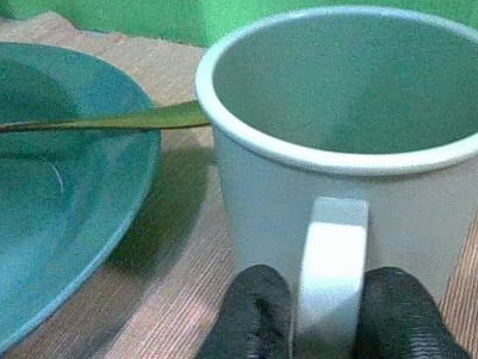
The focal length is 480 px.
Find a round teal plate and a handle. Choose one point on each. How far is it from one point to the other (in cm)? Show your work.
Round teal plate: at (18, 223), depth: about 19.2 cm
Handle: at (330, 279), depth: about 8.5 cm
Gap in the image plane: about 11.5 cm
Depth gap = 19.2 - 8.5 = 10.7 cm
Total distance = sqrt(gap in the image plane^2 + depth gap^2) = sqrt(11.5^2 + 10.7^2) = 15.7 cm
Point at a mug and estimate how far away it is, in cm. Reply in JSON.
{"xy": [362, 119], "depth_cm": 16.7}
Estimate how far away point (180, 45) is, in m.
0.305
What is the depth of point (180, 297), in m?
0.167
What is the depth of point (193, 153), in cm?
22.2
